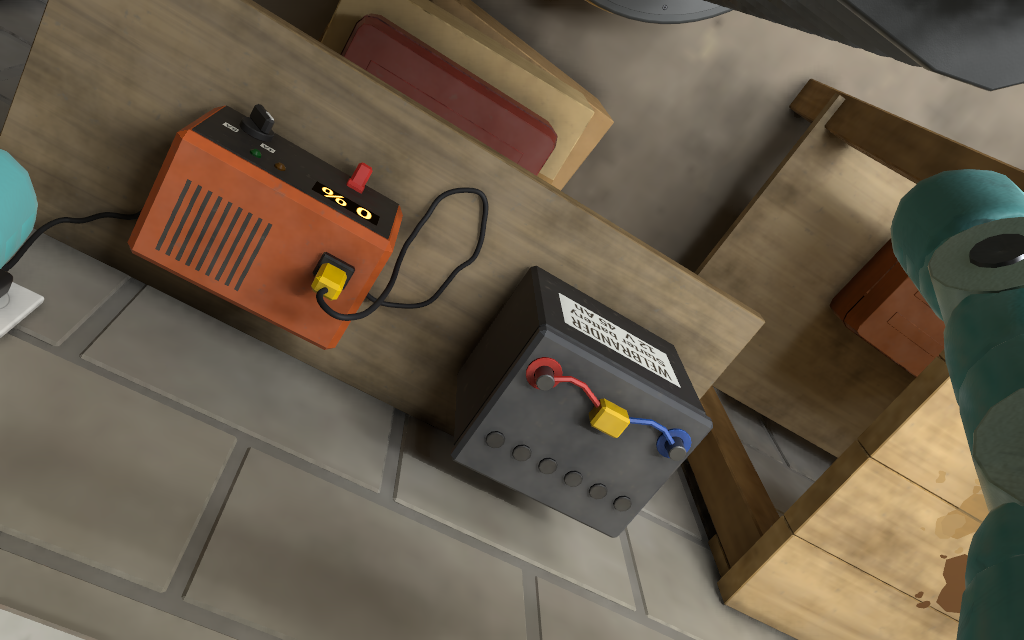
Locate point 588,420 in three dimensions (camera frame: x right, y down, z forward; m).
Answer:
(0.077, 0.102, 0.791)

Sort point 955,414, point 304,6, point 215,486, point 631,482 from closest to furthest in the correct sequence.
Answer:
point 215,486 → point 631,482 → point 955,414 → point 304,6

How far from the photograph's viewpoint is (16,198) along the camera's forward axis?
0.348ft

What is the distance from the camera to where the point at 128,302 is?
86.1cm

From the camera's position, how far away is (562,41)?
1.560 m

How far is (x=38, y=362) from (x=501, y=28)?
3.361 ft

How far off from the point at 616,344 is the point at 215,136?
1.461ft

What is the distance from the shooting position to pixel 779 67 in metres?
1.597

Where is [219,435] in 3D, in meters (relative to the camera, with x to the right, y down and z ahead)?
(-0.288, 0.114, 0.770)

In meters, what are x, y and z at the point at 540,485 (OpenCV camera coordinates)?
(0.030, 0.174, 0.825)

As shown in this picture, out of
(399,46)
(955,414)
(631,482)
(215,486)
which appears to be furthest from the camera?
(399,46)

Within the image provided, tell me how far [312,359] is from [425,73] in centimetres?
45.4

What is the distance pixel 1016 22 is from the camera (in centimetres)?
46.4

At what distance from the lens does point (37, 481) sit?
0.614 m

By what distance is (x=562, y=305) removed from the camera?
83.7cm

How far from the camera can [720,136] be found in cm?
165.5

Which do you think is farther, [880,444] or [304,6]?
[304,6]

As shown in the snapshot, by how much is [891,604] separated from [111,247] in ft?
3.553

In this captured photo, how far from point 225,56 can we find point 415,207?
24.4 cm

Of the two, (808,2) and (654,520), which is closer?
(808,2)

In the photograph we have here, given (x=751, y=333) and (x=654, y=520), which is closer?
(x=751, y=333)

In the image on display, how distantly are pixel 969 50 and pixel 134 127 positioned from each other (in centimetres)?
75.9

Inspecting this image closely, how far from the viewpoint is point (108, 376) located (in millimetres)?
754
